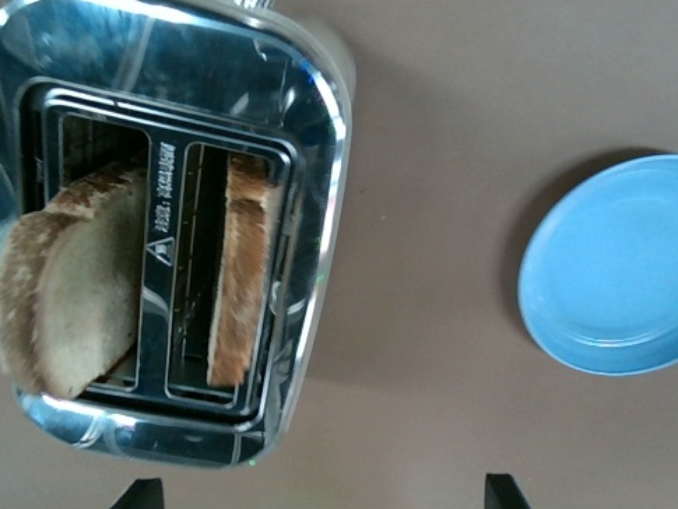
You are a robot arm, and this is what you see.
Which way should the camera pan to bring the toaster to the middle of the frame: right or left?
Left.

To look directly at the toaster, should a person sharing the camera's viewpoint turn left or right?
Left.

